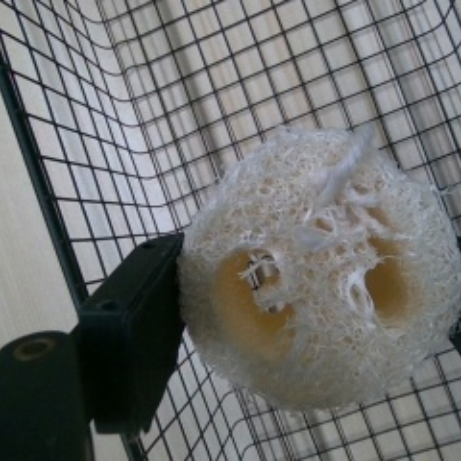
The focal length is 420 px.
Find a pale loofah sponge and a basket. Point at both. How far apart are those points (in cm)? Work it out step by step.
Pale loofah sponge: at (321, 271), depth ≈ 7.8 cm
Basket: at (150, 87), depth ≈ 19.6 cm
Difference in the image plane ≈ 10.1 cm
Depth difference = 19.6 − 7.8 = 11.8 cm
Straight-line distance = √(difference in the image plane² + depth difference²) = √(10.1² + 11.8²) = 15.5 cm
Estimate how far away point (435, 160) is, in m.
0.18
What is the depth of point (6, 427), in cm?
4.9
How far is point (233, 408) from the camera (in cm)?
19.5
